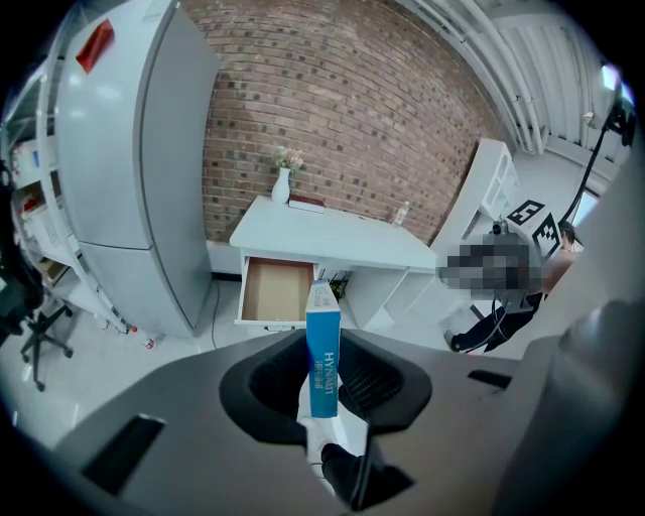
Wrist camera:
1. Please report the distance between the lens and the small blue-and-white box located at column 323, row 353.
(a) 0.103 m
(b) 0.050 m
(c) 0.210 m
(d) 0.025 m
a
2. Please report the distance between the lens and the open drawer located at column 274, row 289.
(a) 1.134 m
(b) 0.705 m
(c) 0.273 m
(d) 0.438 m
b
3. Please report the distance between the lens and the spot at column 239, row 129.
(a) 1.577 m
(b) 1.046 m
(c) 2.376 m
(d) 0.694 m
d
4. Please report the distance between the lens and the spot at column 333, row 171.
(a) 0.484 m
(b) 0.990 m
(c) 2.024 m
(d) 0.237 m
b
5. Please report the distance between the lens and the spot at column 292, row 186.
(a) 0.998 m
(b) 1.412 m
a
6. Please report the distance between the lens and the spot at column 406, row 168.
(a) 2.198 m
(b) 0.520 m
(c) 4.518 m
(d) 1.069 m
d
